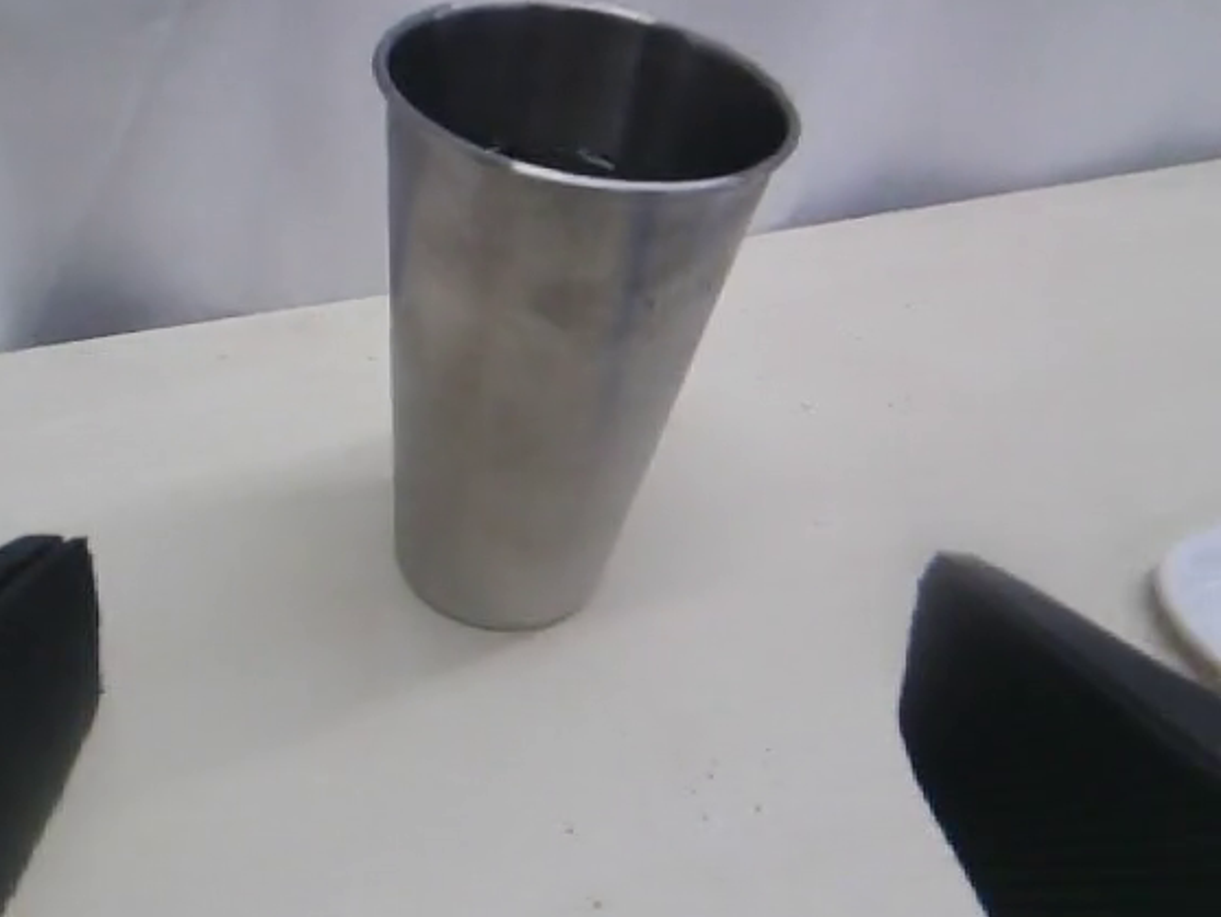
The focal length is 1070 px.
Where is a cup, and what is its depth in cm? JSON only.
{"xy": [554, 303], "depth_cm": 21.5}
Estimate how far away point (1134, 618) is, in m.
0.338
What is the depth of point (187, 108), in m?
0.341
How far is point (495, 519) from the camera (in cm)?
26.3
